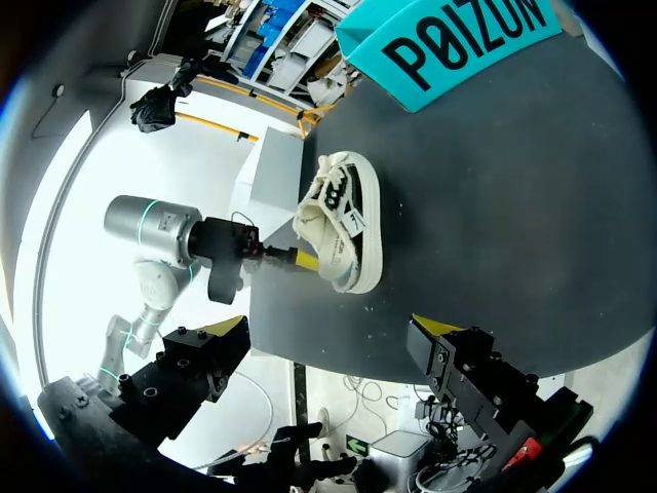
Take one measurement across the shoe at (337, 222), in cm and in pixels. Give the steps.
Actual size ≈ 13.7 cm
Endpoints: (292, 225), (379, 221)
Size in pixels = √((379 - 292)² + (225 - 221)²) = 87 px
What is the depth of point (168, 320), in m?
1.20
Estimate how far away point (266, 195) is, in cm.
54.6
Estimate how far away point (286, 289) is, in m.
0.55
